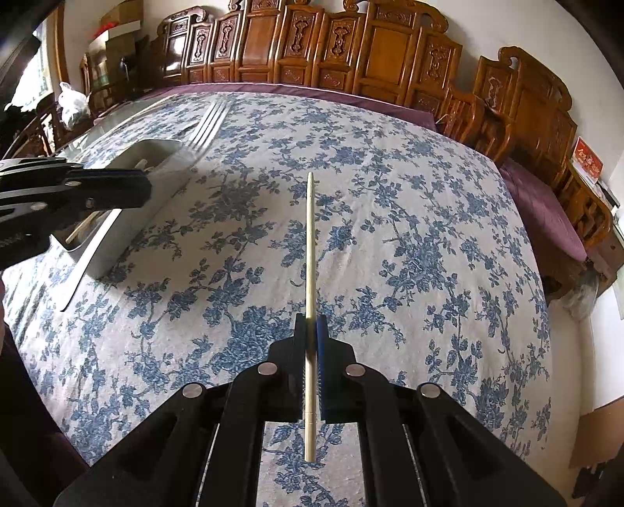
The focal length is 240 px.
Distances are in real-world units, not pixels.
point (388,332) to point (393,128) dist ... 47 cm
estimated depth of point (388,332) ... 20 cm
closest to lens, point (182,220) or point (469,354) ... Point (469,354)
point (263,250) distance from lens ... 24 cm
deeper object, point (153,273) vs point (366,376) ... Point (153,273)
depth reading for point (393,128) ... 46 cm
